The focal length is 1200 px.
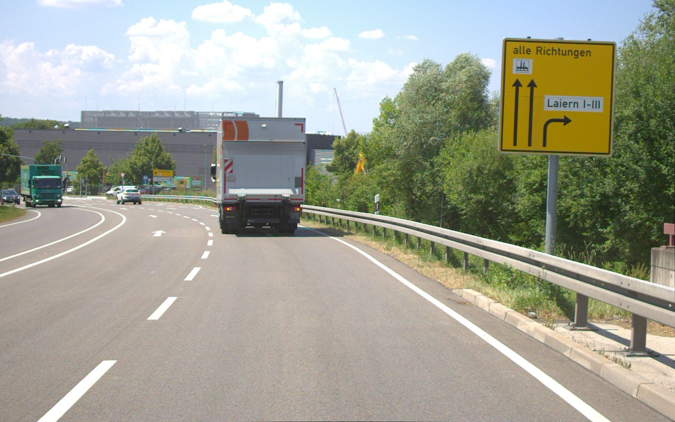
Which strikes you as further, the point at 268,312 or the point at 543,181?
the point at 543,181

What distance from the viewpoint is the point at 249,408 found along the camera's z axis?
27.2 feet

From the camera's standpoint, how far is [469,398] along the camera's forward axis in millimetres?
8769

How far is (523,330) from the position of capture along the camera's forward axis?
12895 millimetres

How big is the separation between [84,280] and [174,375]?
9.54 meters

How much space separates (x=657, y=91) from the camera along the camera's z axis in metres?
34.5

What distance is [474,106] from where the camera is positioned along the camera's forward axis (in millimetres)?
67810

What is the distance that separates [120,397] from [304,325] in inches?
188

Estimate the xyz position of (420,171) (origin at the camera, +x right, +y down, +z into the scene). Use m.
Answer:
(5.41, -2.21, 76.51)

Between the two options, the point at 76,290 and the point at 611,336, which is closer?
the point at 611,336

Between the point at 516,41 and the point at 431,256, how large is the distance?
551 centimetres

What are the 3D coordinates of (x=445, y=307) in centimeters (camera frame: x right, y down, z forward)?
(141, 128, 1535)

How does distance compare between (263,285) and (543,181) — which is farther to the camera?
(543,181)

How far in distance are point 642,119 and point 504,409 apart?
27.7 meters

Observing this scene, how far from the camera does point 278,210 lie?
36.7 meters

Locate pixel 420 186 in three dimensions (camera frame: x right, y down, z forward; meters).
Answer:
(5.40, -1.26, 76.15)

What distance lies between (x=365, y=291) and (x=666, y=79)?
68.1 feet

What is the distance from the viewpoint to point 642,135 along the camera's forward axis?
34466mm

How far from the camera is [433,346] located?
11.5m

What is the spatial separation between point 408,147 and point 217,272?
161 ft

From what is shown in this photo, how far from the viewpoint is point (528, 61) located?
2105 centimetres

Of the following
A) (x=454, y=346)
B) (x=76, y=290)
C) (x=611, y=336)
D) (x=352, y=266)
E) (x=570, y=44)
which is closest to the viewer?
(x=454, y=346)

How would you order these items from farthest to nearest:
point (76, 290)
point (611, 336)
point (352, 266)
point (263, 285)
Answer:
point (352, 266)
point (263, 285)
point (76, 290)
point (611, 336)
